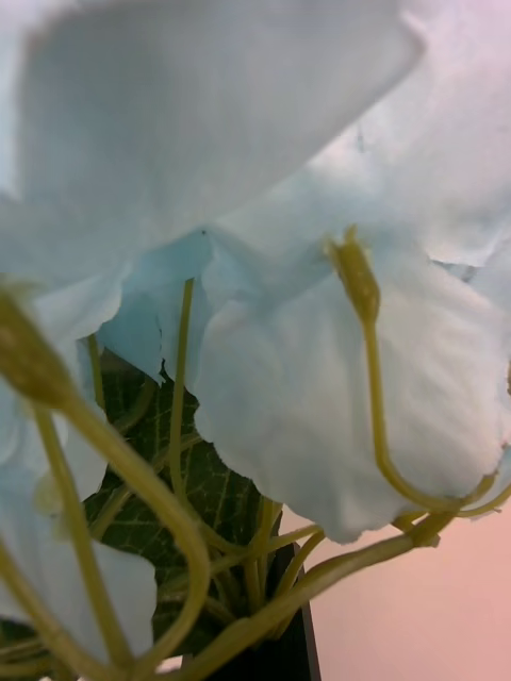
[INFO] true distance the spot at (322,648) to the spot at (451,604): 116 millimeters.
[INFO] distance between the spot at (379,603) and the spot at (340,671): 58 millimeters.
[INFO] the spot at (379,603) z distance from camera: 328 millimeters.
[INFO] range the spot at (470,637) to the spot at (468,559): 63 millimeters.
[INFO] the spot at (340,671) z-depth: 317 millimeters.
[INFO] sensor-to-spot at (322,648) distance: 315 millimeters.
[INFO] depth at the spot at (417,571): 337 millimeters.
